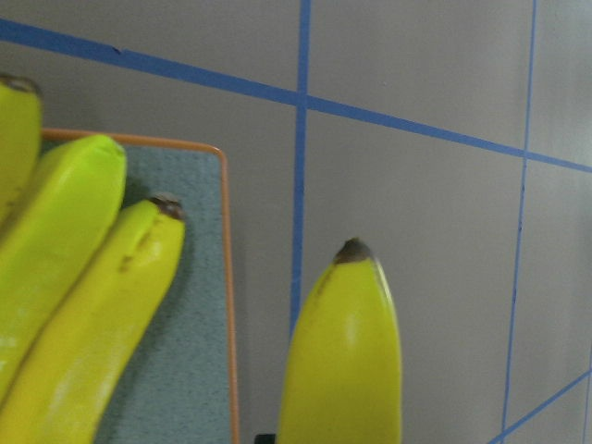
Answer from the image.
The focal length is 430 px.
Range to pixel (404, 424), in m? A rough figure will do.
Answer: Roughly 0.45 m.
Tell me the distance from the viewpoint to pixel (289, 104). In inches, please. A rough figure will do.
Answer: Roughly 13 in.
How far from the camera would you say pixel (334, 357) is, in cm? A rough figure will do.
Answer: Roughly 12 cm.
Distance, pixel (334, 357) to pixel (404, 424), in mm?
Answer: Roughly 392 mm.
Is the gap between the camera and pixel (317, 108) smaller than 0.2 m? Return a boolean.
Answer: False
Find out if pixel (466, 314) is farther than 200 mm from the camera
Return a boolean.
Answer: True
